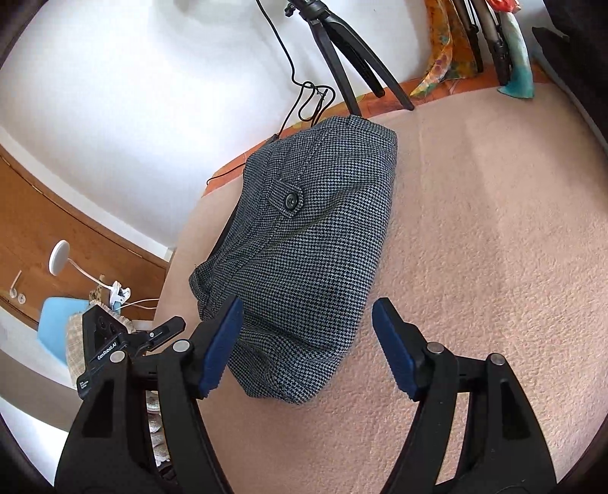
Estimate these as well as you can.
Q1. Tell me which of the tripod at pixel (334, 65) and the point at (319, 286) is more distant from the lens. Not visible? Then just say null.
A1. the tripod at pixel (334, 65)

